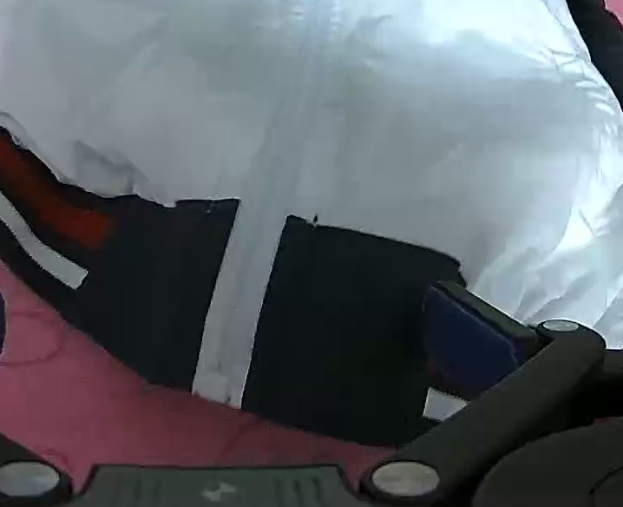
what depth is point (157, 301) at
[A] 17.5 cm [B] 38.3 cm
A
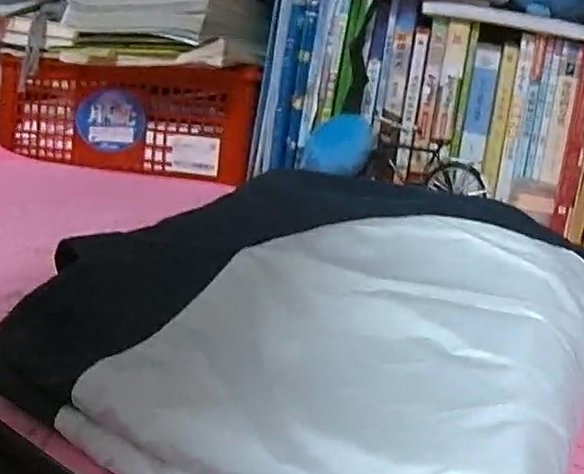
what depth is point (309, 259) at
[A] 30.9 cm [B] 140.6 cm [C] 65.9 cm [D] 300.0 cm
A
